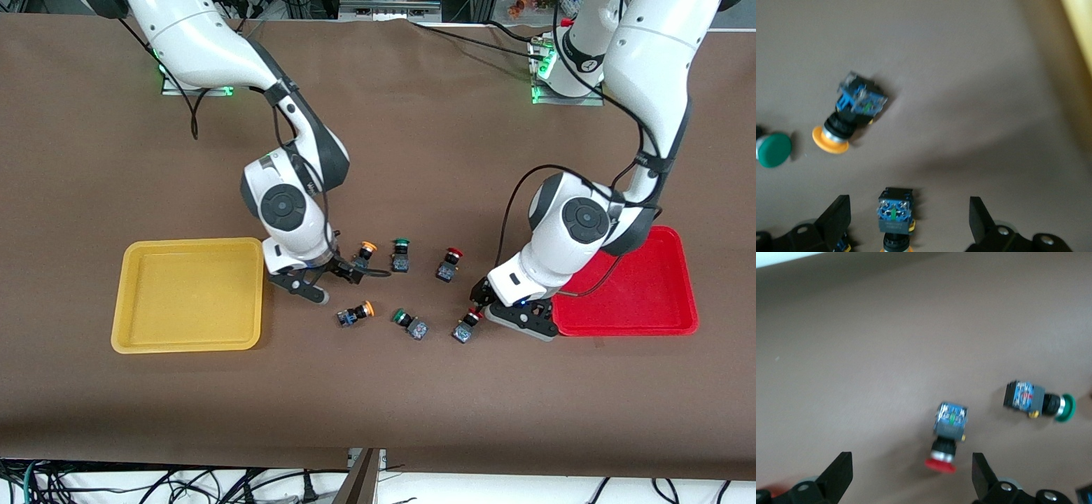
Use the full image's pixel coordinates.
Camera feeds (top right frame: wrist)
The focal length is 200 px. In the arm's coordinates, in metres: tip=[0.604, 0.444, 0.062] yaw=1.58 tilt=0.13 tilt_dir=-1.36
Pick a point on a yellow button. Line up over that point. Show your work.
Yellow button: at (895, 215)
Spot straight below the gripper: (922, 171)
Gap right in the image: about -0.024 m
Gap up in the image: about -0.038 m
Image right, in the arm's axes = (cos(yaw), sin(yaw)) = (cos(1.58), sin(1.58)) = (-0.009, 1.000)
Image up, in the arm's axes = (-sin(yaw), cos(yaw)) = (-1.000, -0.009)
Move = gap right * image right + gap up * image up = -0.024 * (-0.009, 1.000) + (-0.038) * (-1.000, -0.009) = (0.038, -0.024) m
Target = tip + move = (0.604, 0.444) + (0.038, -0.024) = (0.642, 0.420) m
Distance to move = sqrt(0.038^2 + (-0.024)^2) = 0.045 m
Lined up to begin with (within 0.02 m)? 0.045 >= 0.02, so no
